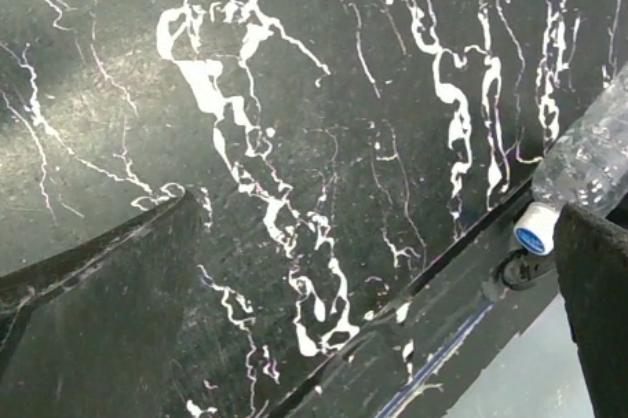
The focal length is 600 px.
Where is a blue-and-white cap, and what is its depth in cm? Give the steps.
Location: (536, 227)
Edge pixels: (531, 252), (540, 202)
Size in the image = √((540 - 531)² + (252 - 202)²) = 51 px
True size ≈ 3.7 cm
Depth = focal length × true size / size in the image = 600 × 3.7 / 51 = 43.5 cm
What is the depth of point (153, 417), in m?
0.121
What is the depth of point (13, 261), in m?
0.213
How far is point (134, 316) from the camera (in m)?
0.112
